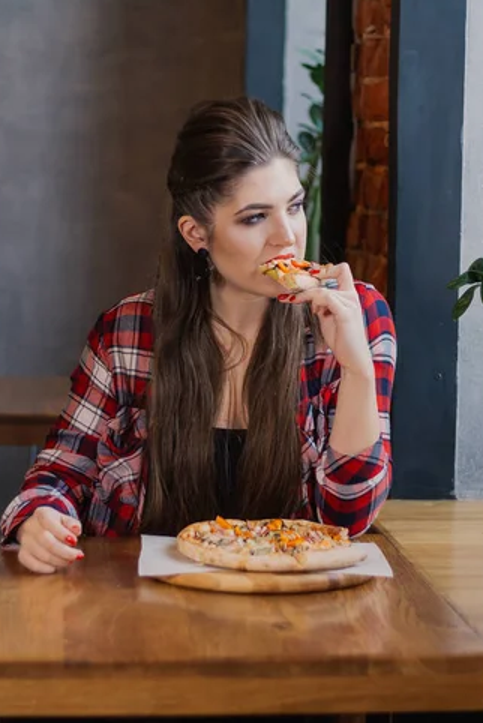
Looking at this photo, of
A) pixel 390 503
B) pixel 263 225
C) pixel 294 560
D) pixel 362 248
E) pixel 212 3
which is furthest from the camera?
pixel 212 3

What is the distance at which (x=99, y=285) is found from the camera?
534 centimetres

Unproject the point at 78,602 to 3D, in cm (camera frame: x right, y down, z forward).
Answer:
(-21, 31, 184)

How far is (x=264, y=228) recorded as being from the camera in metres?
2.26

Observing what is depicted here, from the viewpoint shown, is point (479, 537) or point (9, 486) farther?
point (9, 486)

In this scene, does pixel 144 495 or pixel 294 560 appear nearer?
pixel 294 560

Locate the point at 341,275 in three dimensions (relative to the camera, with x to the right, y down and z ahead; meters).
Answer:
(0.15, -0.13, 2.20)

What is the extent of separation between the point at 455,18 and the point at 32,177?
9.31ft

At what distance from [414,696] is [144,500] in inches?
32.7

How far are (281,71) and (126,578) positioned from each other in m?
3.02

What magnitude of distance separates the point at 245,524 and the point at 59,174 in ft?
11.0

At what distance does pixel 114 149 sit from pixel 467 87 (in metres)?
2.73

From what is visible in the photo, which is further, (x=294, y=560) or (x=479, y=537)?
(x=479, y=537)

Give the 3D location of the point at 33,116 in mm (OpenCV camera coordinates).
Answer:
(-768, -906, 5232)

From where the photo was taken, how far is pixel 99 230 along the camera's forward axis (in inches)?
209

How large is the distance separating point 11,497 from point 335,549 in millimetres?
3724

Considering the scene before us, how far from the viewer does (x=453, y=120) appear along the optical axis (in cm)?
269

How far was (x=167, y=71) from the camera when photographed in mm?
5228

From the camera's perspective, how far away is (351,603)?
184 centimetres

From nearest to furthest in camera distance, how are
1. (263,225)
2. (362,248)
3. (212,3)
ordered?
(263,225), (362,248), (212,3)

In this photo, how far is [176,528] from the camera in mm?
2309

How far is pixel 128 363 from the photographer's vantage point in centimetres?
241

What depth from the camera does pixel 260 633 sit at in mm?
1703
